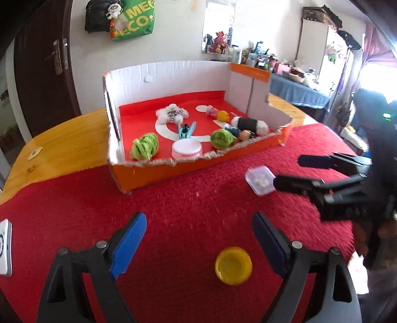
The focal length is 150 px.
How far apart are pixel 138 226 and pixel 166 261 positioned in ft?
0.14

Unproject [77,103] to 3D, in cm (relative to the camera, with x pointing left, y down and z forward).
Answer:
(86.2, -49.5, 73.9)

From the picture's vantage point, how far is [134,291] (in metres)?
0.09

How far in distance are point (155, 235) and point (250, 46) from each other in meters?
1.74

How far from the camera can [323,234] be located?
0.426 feet

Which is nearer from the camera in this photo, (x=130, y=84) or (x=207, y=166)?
(x=207, y=166)

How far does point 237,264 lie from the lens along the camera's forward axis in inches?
3.98

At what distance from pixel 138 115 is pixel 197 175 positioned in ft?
0.65

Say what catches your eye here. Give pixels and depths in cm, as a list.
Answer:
- box [198,159]: 14.2 cm
- yellow cap [233,265]: 10.1 cm

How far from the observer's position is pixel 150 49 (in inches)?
35.33

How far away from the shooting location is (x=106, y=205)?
0.14m

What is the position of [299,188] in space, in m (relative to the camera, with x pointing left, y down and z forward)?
(-0.090, 0.014, 0.114)

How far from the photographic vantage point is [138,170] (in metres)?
0.14

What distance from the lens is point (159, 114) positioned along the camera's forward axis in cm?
26.6

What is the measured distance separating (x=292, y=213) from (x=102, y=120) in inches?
15.87

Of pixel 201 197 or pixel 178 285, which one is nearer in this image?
pixel 178 285

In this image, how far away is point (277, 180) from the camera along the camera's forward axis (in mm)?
137

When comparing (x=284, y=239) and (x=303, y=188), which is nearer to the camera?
(x=284, y=239)
